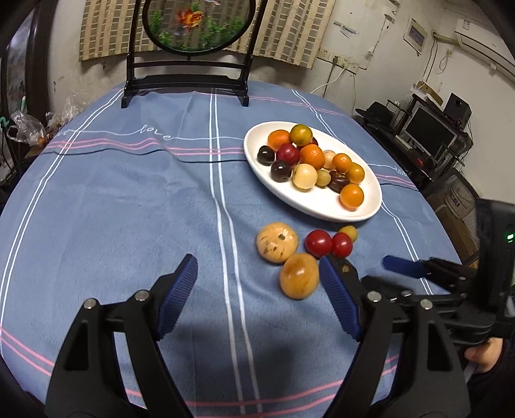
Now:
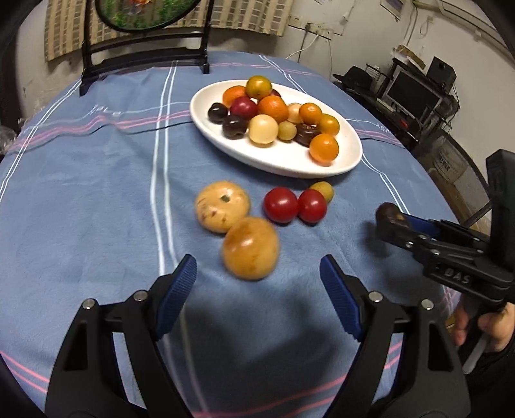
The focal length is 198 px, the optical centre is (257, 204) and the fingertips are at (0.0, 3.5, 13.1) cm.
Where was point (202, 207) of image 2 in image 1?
[265, 243]
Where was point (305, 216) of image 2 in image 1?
[335, 253]
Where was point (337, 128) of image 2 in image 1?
[362, 176]
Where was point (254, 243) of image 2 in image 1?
[305, 273]
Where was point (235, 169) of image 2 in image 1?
[282, 209]
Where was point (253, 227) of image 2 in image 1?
[306, 262]
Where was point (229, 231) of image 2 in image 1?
[287, 263]
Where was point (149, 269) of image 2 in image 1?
[215, 288]
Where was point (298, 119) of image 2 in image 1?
[331, 166]
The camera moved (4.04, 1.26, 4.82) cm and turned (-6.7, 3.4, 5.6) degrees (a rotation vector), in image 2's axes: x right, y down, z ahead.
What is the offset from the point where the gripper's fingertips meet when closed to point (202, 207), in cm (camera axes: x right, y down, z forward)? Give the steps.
Match in image 1: (265, 243)
Lens distortion: small
Corrected for the turn = (265, 243) rotated by (6.7, -3.4, -5.6) degrees = (256, 219)
Parallax in x = 256 - 202 = 54 px
Pixels from centre = 256 - 257 = -1 px
Depth = (focal length × move right - pixels from centre × move ahead) / parallax = (198 × 4.04 - (-1) × 4.82) / 54 = (799.92 - (-4.82)) / 54 = 804.74 / 54 = 14.9 cm
Right of the camera = (x - centre x) × depth / focal length = (202 - 257) × 14.9 / 198 = -4.1 cm
Down from the camera = (y - centre y) × depth / focal length = (207 - 204) × 14.9 / 198 = 0.2 cm
Offset = (right, down, depth) - fingertips = (-4.1, 0.2, 14.9) - (0.0, 3.5, 13.1) = (-4.1, -3.3, 1.8) cm
Between the fingers? no
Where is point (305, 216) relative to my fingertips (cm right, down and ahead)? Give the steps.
Match in image 1: (335, 253)
Lens distortion: too large to triangulate
Estimated depth ≈ 17.7 cm
Right of the camera = (x - centre x) × depth / focal length = (305 - 257) × 17.7 / 198 = 4.3 cm
Down from the camera = (y - centre y) × depth / focal length = (216 - 204) × 17.7 / 198 = 1.1 cm
Offset = (right, down, depth) - fingertips = (4.3, 1.1, 17.7) - (0.0, 3.5, 13.1) = (4.3, -2.4, 4.6) cm
Between the fingers? no
